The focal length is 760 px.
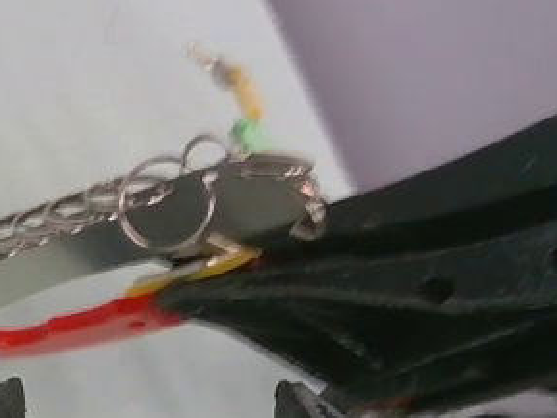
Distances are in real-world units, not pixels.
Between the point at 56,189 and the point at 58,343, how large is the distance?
18.3 centimetres

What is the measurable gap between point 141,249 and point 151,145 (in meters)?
0.324

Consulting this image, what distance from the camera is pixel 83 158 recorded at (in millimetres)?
446

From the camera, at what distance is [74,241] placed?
7.43 inches

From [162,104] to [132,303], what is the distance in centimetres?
32.1

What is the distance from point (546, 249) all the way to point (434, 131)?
0.569 meters

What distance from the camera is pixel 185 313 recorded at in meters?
0.232

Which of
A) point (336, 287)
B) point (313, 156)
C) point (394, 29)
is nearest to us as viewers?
point (336, 287)

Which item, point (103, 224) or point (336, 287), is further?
point (336, 287)

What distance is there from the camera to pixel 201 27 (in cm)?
62.3

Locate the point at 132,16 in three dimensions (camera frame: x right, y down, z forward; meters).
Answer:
(-0.105, -0.136, 0.546)

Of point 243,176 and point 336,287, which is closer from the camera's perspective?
point 243,176

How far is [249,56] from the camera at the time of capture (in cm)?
67.5

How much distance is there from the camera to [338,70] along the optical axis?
0.797 meters

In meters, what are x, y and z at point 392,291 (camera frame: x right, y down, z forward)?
(0.032, 0.024, 0.221)

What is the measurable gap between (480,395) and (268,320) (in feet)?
0.232

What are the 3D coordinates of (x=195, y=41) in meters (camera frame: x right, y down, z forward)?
(-0.067, -0.130, 0.608)

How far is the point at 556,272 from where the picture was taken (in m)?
0.210

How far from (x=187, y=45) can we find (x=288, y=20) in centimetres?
23.6

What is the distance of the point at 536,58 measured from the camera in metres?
0.724

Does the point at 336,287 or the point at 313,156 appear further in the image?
the point at 313,156

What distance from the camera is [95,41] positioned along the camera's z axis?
0.500 metres

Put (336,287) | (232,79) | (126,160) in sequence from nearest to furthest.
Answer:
(336,287) → (126,160) → (232,79)
